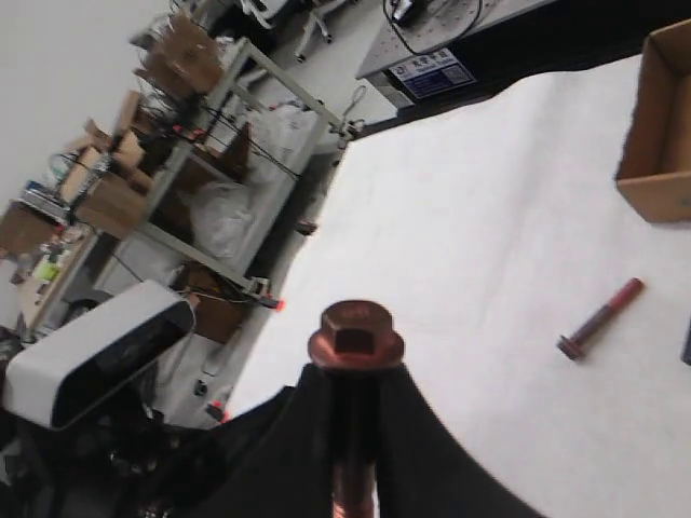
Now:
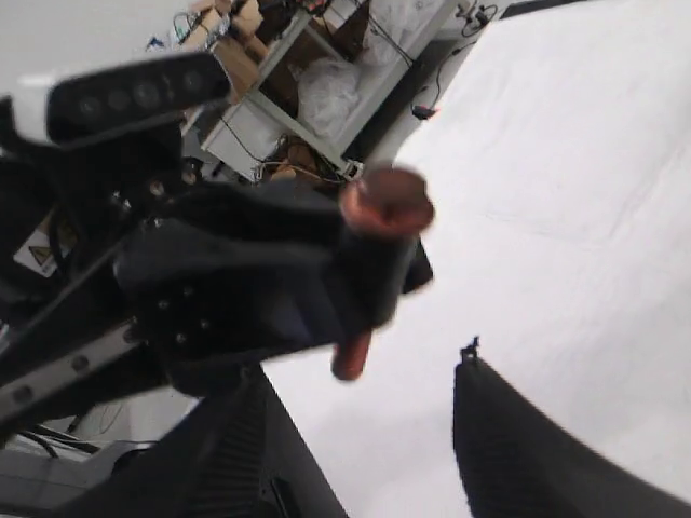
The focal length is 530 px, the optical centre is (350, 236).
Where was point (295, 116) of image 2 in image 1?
[190, 241]
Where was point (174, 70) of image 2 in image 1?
moved
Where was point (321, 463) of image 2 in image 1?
out of view
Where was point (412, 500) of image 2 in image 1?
out of view
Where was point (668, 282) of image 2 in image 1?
[532, 358]
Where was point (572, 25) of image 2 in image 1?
[418, 139]
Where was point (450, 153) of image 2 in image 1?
[335, 263]
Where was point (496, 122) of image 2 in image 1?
[369, 230]
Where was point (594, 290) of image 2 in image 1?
[475, 376]
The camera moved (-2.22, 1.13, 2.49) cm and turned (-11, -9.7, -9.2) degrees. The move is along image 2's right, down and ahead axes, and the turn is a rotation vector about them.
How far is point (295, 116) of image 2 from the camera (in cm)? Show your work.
Match in image 1: (190, 241)
Lens distortion: small
With the camera's turn undone = (190, 241) rotated by (11, 9.7, 9.2) degrees = (291, 122)
Parallax in y = 122 − 116 = 6 px, too small to triangulate
Depth by eye ≈ 283.0 cm
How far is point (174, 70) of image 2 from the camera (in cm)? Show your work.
Match in image 1: it moved, so can't triangulate
Depth by eye ≈ 16.3 cm
